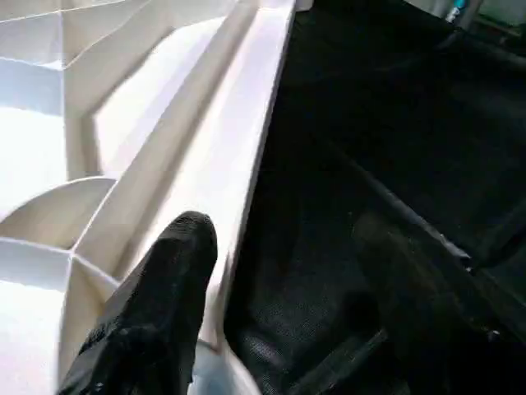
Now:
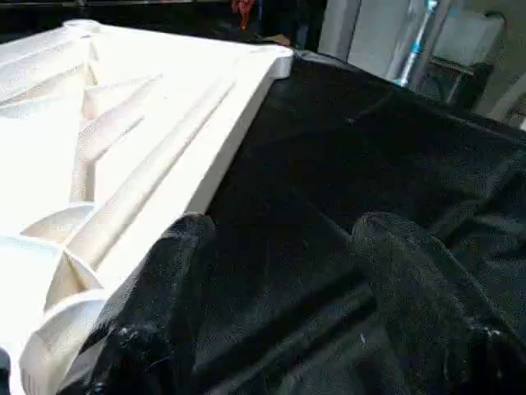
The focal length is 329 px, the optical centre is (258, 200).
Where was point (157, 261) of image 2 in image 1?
on the gripper
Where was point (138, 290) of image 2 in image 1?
on the gripper
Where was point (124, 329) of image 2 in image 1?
on the gripper
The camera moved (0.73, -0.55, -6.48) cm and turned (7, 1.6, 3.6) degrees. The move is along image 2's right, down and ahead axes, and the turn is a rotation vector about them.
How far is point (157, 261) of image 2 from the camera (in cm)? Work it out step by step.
Same point in image 1: it moves with the camera, so can't triangulate
Depth by eye: about 7.6 cm
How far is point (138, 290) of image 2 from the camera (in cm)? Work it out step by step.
Same point in image 1: it moves with the camera, so can't triangulate
Depth by eye: about 6.7 cm
